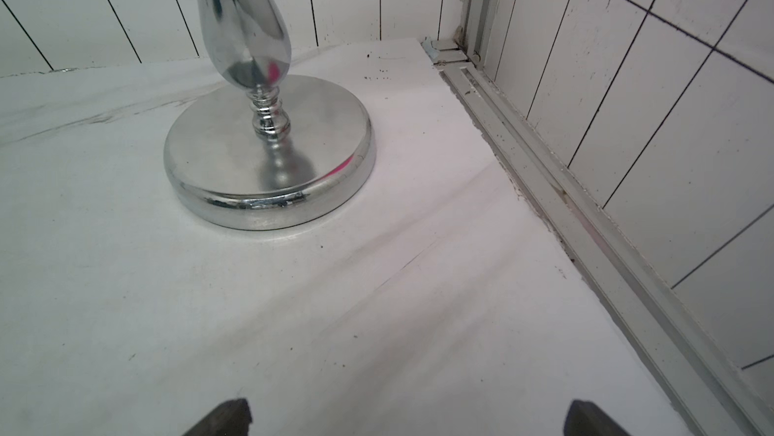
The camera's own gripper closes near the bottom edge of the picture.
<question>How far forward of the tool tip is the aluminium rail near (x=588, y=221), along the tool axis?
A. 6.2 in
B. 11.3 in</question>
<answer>A. 6.2 in</answer>
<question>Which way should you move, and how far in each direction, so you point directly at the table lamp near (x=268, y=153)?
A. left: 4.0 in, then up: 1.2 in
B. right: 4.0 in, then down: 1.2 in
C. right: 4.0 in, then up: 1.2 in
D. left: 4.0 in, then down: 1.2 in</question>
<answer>A. left: 4.0 in, then up: 1.2 in</answer>
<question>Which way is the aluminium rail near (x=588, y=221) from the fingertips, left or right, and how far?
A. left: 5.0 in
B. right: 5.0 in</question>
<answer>B. right: 5.0 in</answer>
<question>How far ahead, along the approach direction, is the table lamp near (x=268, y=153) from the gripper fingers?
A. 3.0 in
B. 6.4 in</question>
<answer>B. 6.4 in</answer>
